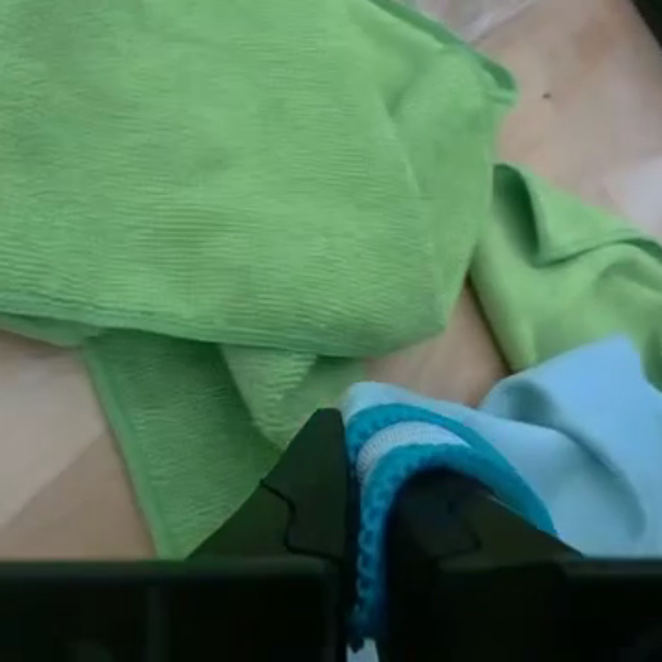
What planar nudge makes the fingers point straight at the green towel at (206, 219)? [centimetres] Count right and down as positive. [-3.1, -3.2]
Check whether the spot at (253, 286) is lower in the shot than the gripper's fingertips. no
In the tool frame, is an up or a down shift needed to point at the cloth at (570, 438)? down
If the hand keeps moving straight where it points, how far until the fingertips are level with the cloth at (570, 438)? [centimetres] 7.4
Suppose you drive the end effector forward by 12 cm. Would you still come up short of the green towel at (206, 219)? no
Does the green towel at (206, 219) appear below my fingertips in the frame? no
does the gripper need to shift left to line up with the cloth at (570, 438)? no
